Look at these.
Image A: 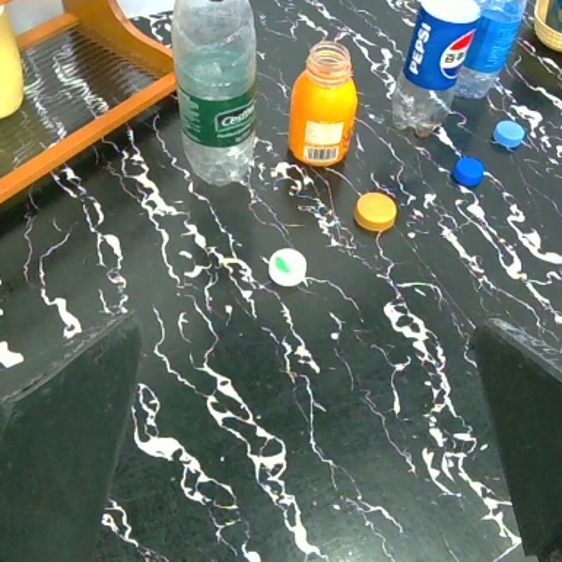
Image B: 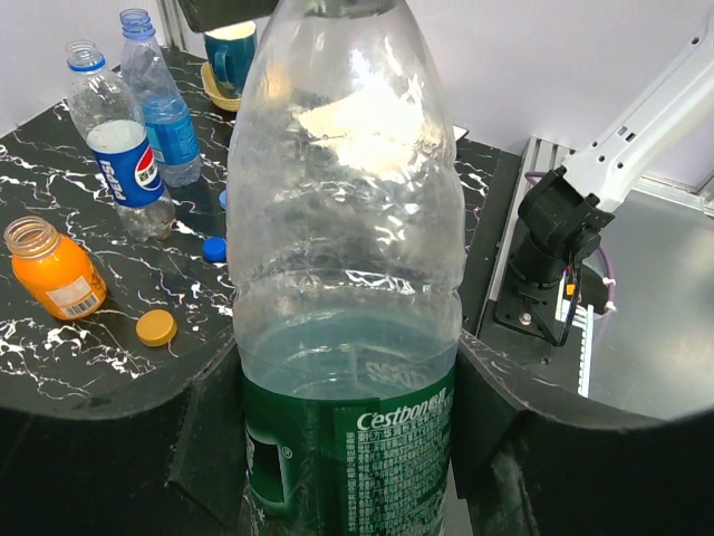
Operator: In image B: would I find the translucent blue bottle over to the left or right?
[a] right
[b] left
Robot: b
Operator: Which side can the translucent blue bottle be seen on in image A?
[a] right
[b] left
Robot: a
